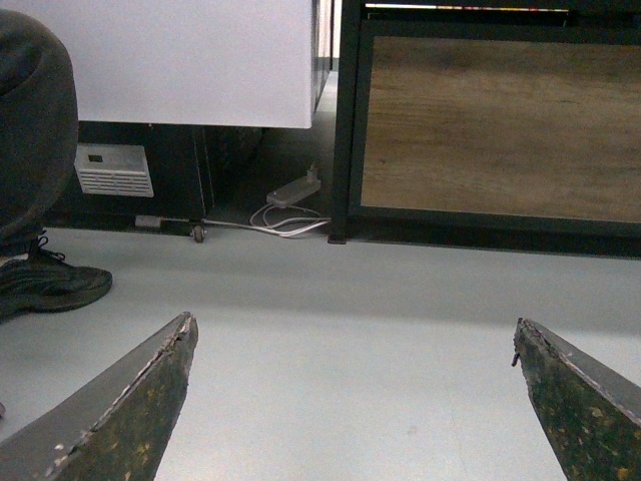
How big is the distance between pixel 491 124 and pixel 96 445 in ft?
3.33

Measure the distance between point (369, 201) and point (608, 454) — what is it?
1013mm

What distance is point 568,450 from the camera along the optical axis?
8.0 centimetres

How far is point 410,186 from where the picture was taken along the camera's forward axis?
102.8cm

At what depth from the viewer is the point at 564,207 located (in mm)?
1030

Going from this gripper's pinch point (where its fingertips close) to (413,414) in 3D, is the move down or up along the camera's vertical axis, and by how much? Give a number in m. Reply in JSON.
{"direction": "down", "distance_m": 0.277}

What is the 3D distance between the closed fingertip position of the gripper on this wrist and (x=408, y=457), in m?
0.63

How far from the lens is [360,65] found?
2.934 feet

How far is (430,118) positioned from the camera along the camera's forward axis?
92.9 centimetres

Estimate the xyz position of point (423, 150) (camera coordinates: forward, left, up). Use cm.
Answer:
(97.1, -25.2, 22.9)

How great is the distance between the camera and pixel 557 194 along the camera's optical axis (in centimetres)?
100.9

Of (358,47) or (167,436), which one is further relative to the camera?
(358,47)

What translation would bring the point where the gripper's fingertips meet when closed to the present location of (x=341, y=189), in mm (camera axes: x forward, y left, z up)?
(958, -47, 167)

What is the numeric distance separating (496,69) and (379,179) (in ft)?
1.17

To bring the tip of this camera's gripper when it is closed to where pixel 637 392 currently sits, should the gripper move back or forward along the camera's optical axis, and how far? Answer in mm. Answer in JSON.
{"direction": "back", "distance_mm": 31}

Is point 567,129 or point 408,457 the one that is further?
point 567,129

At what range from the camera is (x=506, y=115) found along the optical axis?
2.989 feet

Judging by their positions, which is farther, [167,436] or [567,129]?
[567,129]

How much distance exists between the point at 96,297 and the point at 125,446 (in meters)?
0.99

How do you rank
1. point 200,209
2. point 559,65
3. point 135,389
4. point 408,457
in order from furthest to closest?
point 200,209
point 559,65
point 408,457
point 135,389

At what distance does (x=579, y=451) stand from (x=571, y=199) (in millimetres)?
1130

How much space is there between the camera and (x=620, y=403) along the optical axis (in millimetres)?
68

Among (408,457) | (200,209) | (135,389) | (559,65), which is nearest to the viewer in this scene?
(135,389)

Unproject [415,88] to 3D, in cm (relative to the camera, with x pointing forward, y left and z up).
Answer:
(89.9, -21.6, 35.3)

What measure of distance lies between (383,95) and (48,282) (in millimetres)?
879

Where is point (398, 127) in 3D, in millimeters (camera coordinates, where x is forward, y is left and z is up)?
(947, -186, 278)

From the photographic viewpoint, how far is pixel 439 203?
3.462 feet
